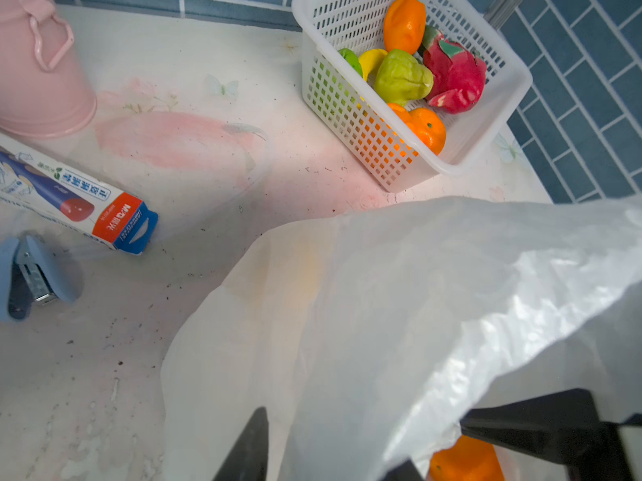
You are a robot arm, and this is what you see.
Tell me how far it is between the surface at column 55, row 351 and the surface at column 506, row 51. Answer: 68.6 centimetres
How much distance separates the camera from the surface at column 333, row 101? Answer: 35.5 centimetres
Estimate the distance that separates the surface at column 422, row 21 and the surface at column 283, row 45. Answer: 21.9 centimetres
Depth of the surface at column 506, row 51 from the viewer? Answer: 46.4 centimetres
Estimate how far the surface at column 148, row 441 lies from the surface at column 232, row 234 in the physical scene. Answer: 18.7 centimetres
